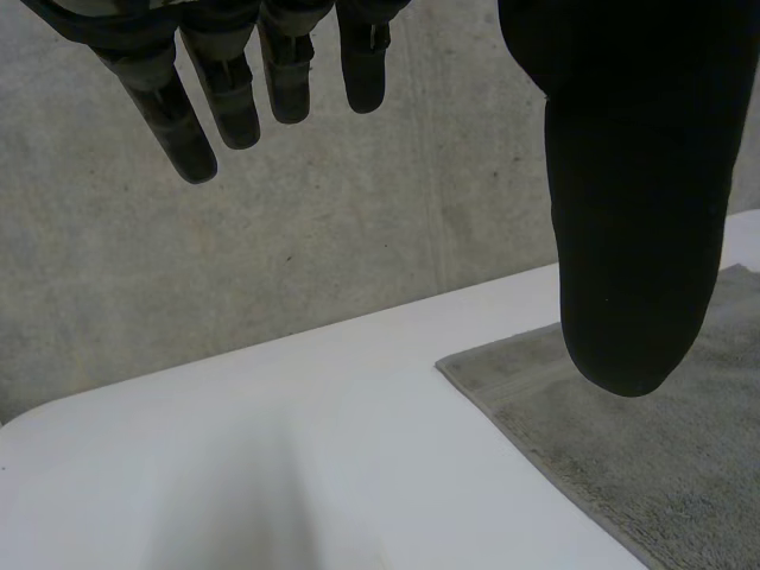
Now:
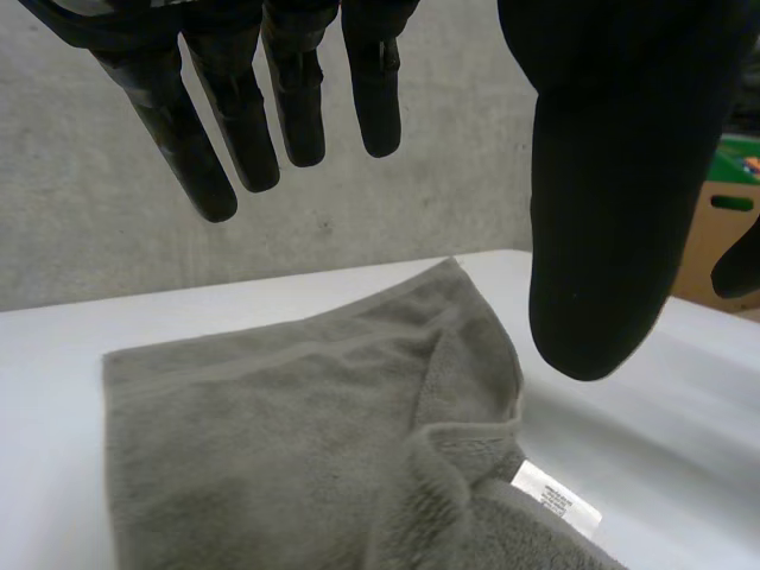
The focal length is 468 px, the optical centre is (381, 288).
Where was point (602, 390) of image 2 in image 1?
out of view
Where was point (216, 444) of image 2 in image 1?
[649, 440]
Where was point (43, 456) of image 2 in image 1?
[469, 461]
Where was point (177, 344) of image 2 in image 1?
[498, 345]
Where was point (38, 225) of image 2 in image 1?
[321, 249]
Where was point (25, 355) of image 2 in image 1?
[357, 369]
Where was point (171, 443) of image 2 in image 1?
[596, 442]
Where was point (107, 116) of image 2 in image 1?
[369, 137]
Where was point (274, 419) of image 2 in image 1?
[687, 411]
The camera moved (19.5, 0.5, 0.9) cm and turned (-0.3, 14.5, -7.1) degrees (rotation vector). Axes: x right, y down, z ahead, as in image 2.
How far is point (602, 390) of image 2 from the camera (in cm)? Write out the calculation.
Match in image 1: out of view, so can't triangulate
Estimated depth ≈ 42.9 cm
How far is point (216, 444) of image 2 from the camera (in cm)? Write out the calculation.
Match in image 1: (649, 440)
Lens distortion: small
With the camera's turn undone = (649, 440) rotated by (0.3, -14.5, 7.1) degrees = (491, 445)
Parallax in x = 491 - 216 = 275 px
Pixels from centre = 491 - 381 = 110 px
Depth = (focal length · move right - pixels from centre · move ahead) / parallax = (468 · 19.5 - 110 · 0.9) / 275 = (9126 - 99) / 275 = 9027 / 275 = 32.8 cm
